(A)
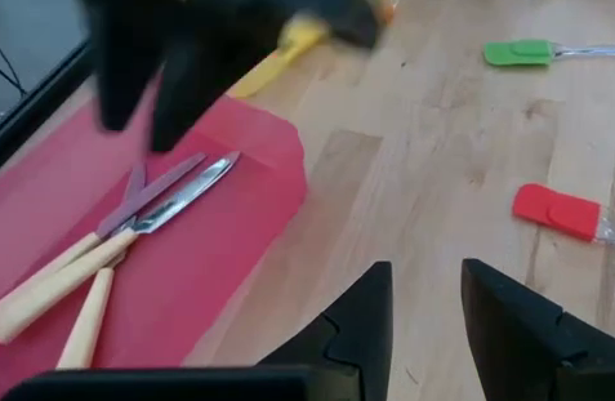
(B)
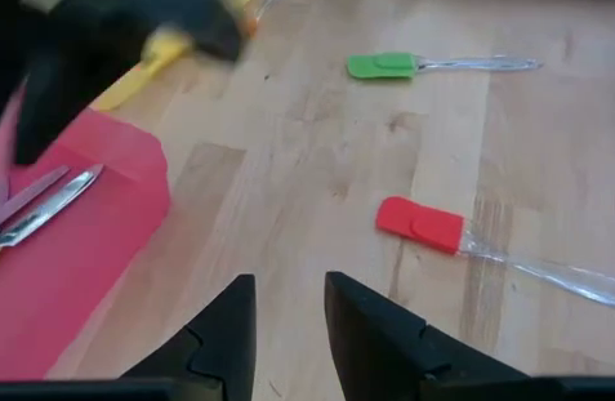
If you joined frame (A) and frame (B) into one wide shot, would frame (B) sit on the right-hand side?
yes
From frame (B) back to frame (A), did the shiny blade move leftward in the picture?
no
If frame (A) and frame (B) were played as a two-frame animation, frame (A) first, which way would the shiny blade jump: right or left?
left
